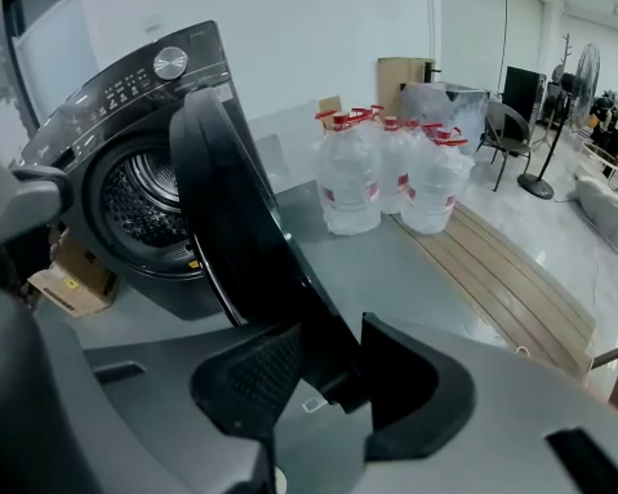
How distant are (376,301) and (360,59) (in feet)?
5.011

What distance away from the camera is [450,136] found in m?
0.595

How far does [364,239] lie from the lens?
881 mm

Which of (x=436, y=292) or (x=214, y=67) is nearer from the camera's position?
(x=214, y=67)

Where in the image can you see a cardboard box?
(71, 286)

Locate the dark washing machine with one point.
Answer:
(133,114)

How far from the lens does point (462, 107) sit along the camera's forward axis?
837mm

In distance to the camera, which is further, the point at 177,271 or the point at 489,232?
the point at 489,232

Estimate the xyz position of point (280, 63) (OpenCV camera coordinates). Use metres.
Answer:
(-0.216, -1.098, 0.888)

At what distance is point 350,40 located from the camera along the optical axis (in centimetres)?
84.3

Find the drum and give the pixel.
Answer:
(146,204)

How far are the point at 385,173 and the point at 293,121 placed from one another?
618mm

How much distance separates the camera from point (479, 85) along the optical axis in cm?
134.6

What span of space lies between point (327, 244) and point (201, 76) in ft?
2.506

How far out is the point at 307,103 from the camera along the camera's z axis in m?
0.962

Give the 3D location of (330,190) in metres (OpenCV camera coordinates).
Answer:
(0.087, -0.231, 0.763)

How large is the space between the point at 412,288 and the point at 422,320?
0.133m

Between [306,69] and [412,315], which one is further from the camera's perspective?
[306,69]

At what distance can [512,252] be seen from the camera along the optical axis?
2.395ft

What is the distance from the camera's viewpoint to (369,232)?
2.944 ft

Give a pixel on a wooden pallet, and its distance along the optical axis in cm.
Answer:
(506, 268), 67.5 cm
